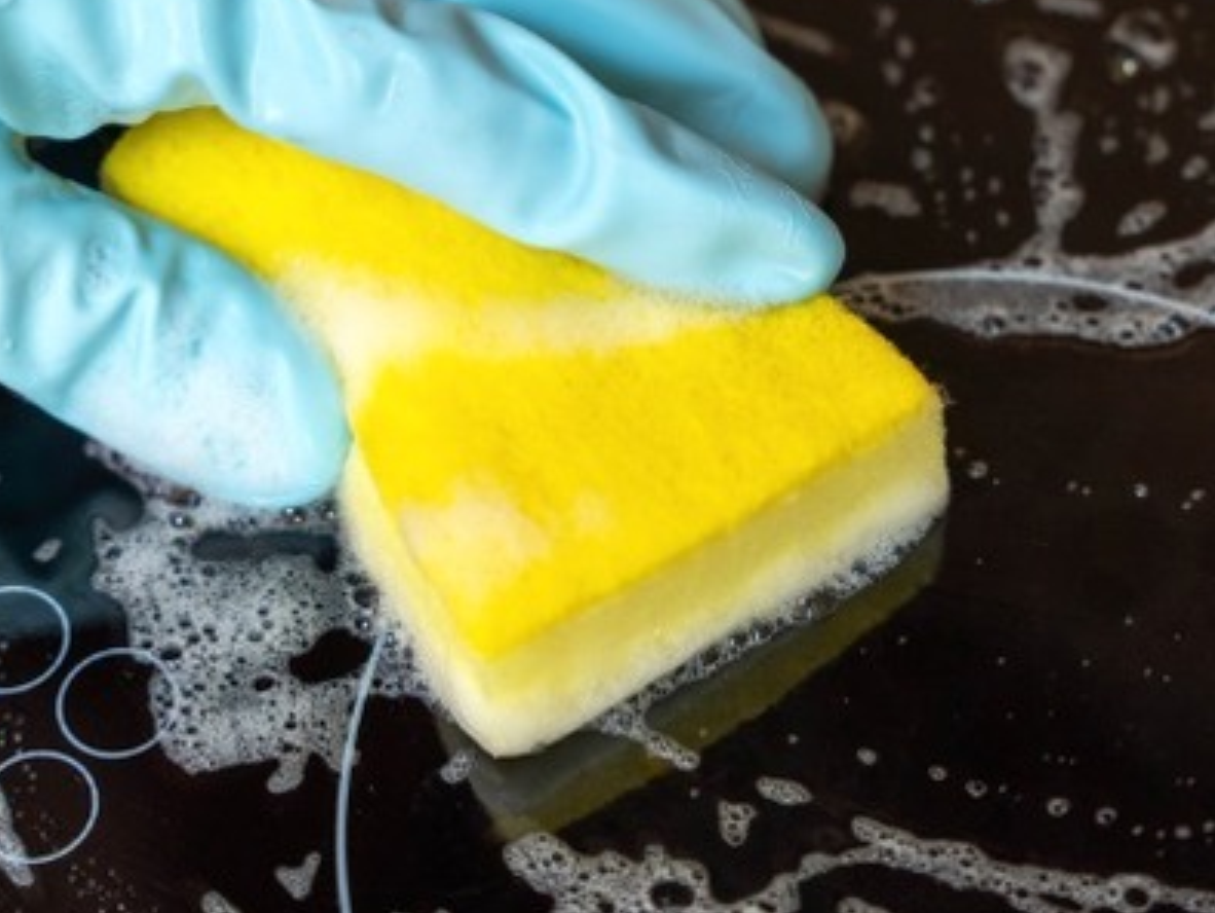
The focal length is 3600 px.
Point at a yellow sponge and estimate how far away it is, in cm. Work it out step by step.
Pixel: (556, 433)
Edges: (106, 186), (827, 575)
Size in the image = √((827 − 106)² + (575 − 186)²) = 819 px
Physical size ≈ 9.5 cm
Depth = focal length × physical size ÷ size in the image = 3600 × 9.5 ÷ 819 = 41.8 cm
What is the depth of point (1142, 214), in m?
0.465
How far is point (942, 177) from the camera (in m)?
0.468
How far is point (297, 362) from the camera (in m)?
0.423
